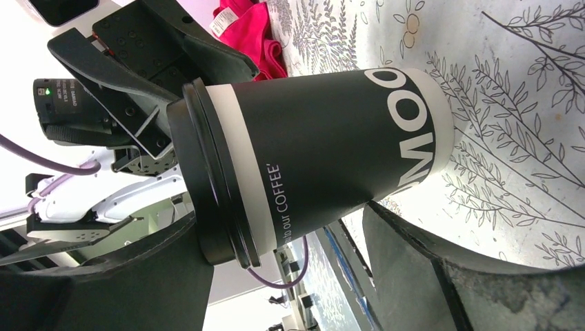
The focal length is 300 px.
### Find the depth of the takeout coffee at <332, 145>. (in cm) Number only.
11

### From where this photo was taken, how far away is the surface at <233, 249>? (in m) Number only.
0.11

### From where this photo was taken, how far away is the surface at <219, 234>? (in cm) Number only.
11

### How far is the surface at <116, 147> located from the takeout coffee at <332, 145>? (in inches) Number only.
12

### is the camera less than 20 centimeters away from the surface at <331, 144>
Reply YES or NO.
YES

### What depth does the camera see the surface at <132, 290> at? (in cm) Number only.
6

